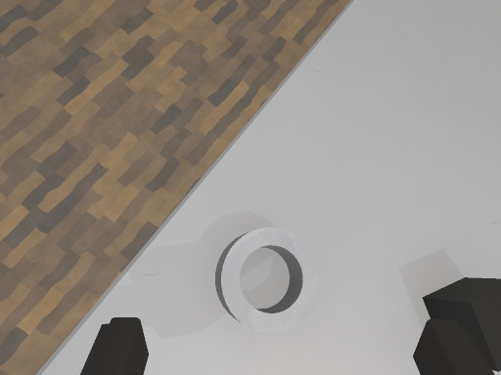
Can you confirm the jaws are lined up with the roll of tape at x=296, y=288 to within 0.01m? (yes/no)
no
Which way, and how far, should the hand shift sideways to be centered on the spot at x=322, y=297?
right by 0.029m
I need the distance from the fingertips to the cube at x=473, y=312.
around 0.117m
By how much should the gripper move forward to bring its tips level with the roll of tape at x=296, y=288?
around 0.051m
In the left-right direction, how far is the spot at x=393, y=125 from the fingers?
right by 0.083m
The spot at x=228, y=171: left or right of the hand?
left
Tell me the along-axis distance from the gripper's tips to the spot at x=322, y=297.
around 0.059m
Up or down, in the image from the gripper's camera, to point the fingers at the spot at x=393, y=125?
up
